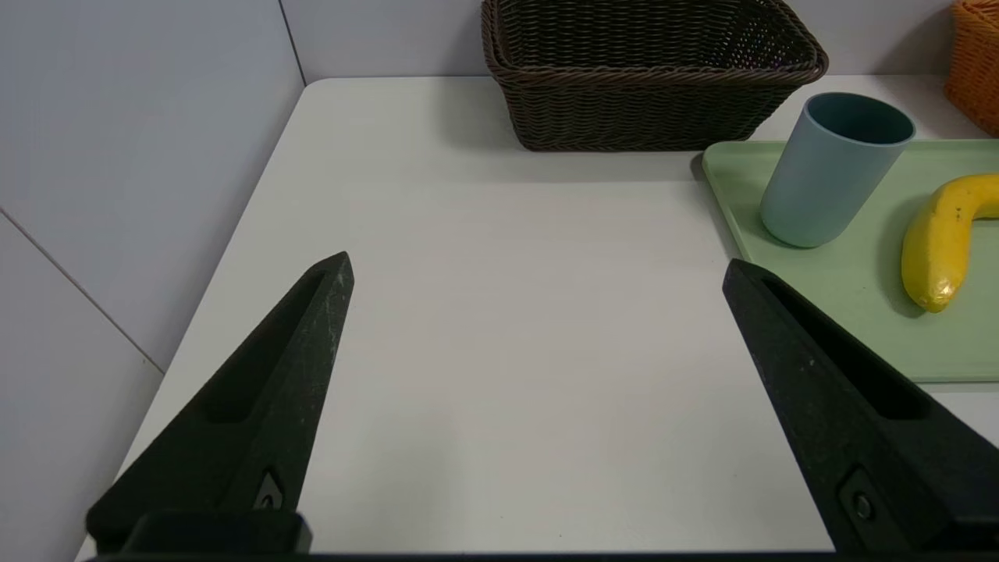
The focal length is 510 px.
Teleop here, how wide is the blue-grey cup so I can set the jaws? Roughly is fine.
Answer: About 7 centimeters, judging by the image.
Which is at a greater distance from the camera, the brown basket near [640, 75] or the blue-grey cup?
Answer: Probably the brown basket.
